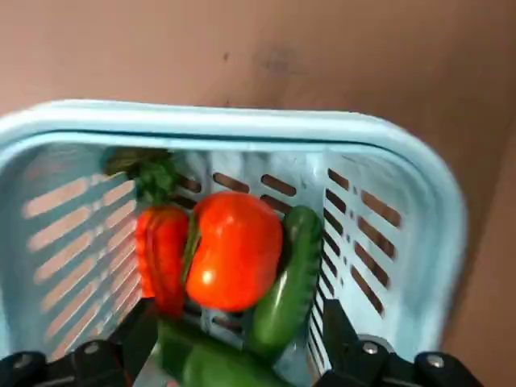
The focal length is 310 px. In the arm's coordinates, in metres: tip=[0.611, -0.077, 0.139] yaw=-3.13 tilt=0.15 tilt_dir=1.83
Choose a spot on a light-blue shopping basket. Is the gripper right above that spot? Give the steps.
Light-blue shopping basket: pixel (241, 122)
Where the gripper would land: (243, 259)
Error right in the image ≈ 0.002 m
Error up in the image ≈ 0.089 m
Image right, in the arm's axes = (cos(yaw), sin(yaw)) = (cos(-3.13), sin(-3.13)) = (-1.000, -0.012)
Image up, in the arm's axes = (-sin(yaw), cos(yaw)) = (0.012, -1.000)
Move = error right × image right + error up × image up = 0.002 × (-1.000, -0.012) + 0.089 × (0.012, -1.000) = (-0.001, -0.089) m
Goal = tip + move = (0.611, -0.077) + (-0.001, -0.089) = (0.610, -0.166) m
Length of the move = √((-0.001)² + (-0.089)²) = 0.089 m
Lined up (within 0.02 m)? 0.089 ≥ 0.02, so no
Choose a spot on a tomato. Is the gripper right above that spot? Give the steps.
Tomato: pixel (233, 250)
Where the gripper would land: (243, 259)
Error right in the image ≈ -0.007 m
Error up in the image ≈ 0.007 m
Image right, in the arm's axes = (cos(yaw), sin(yaw)) = (cos(-3.13), sin(-3.13)) = (-1.000, -0.012)
Image up, in the arm's axes = (-sin(yaw), cos(yaw)) = (0.012, -1.000)
Move = error right × image right + error up × image up = -0.007 × (-1.000, -0.012) + 0.007 × (0.012, -1.000) = (0.007, -0.007) m
Goal = tip + move = (0.611, -0.077) + (0.007, -0.007) = (0.618, -0.084) m
Length of the move = √(0.007² + (-0.007)²) = 0.010 m
Lined up (within 0.02 m)? 0.010 < 0.02, so yes
